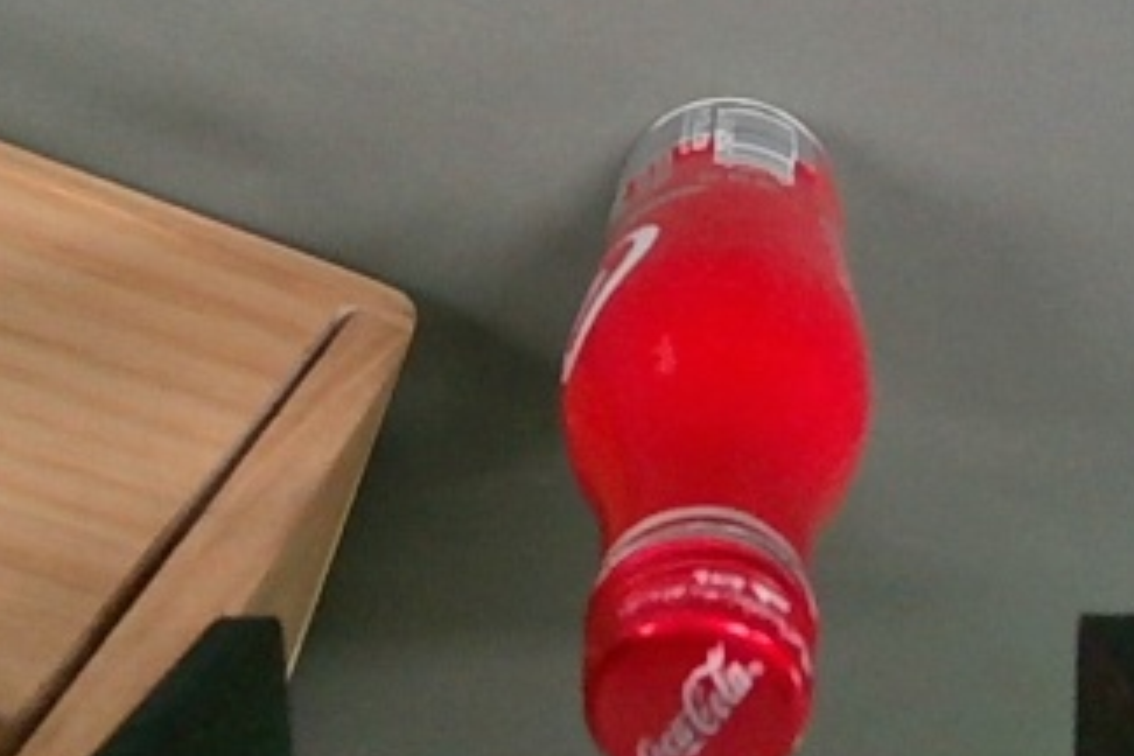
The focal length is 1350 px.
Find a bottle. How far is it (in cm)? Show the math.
Position in the image: (715, 362)
Endpoints: (568, 446), (859, 446)
Apparent size = 859 - 568 = 291 px
True size ≈ 4.6 cm
Depth = focal length · true size / apparent size = 1350 · 4.6 / 291 = 21.3 cm
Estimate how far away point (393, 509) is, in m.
0.353
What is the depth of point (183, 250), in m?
0.303
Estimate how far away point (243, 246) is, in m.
0.316
